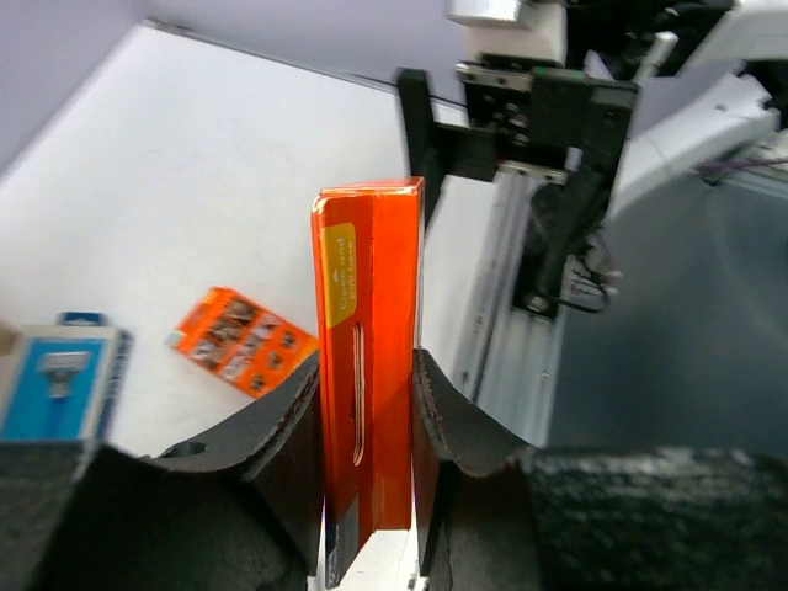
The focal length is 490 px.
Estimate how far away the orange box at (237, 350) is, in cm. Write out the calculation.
True span ≈ 9.8 cm
Opposite edges: (222, 377), (263, 307)
Span in pixels = √((263 - 222)² + (377 - 307)²) = 81 px
Depth = focal length · true span / span in pixels = 490 · 9.8 / 81 = 59.3 cm
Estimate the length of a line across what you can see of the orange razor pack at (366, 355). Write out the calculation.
True span ≈ 9.9 cm
Opposite edges: (366, 184), (366, 539)
Span in pixels = 539 - 184 = 355 px
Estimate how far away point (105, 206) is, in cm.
68.7
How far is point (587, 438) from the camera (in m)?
0.595
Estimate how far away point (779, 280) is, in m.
0.728
